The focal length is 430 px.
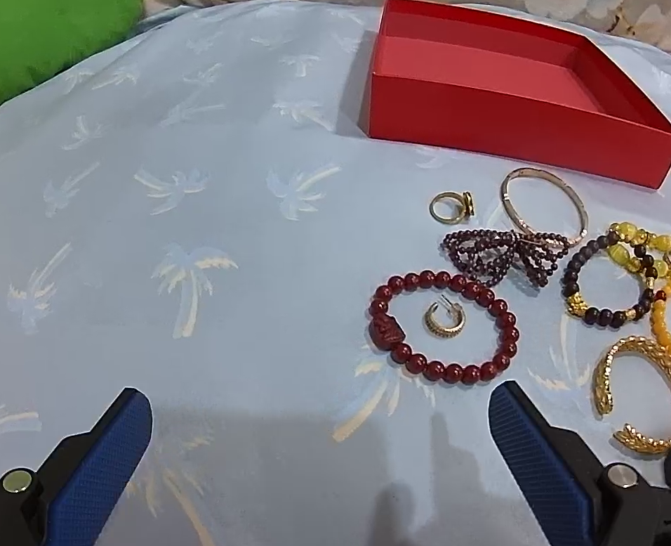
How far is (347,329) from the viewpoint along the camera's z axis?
0.590ft

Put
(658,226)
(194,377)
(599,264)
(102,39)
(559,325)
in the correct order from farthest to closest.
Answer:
(102,39), (658,226), (599,264), (559,325), (194,377)

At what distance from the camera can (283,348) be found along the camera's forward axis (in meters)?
0.173

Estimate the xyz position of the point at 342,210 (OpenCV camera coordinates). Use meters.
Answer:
(0.004, -0.033, 0.228)

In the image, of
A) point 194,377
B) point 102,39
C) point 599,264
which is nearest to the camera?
point 194,377

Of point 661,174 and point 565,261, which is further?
point 661,174

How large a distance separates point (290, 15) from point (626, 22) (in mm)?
535

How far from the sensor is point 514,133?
25.7cm

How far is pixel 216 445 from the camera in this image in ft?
0.470

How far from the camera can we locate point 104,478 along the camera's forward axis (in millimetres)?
80

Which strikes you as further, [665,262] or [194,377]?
[665,262]

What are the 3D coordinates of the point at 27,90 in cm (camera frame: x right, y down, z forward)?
(-34.5, -20.5, 36.4)

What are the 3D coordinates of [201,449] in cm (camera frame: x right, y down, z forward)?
(-4.8, 6.4, 14.2)

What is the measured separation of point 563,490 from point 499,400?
1.51 inches

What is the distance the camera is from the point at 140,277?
7.61 inches

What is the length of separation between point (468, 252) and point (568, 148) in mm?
131

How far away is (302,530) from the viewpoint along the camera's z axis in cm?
12.5

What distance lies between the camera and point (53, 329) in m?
0.170

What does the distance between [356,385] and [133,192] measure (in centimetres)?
17.3

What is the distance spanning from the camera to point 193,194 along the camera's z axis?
234 mm

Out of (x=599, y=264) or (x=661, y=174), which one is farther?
(x=661, y=174)

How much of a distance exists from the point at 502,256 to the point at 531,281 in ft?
0.067

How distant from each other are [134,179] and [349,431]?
197mm
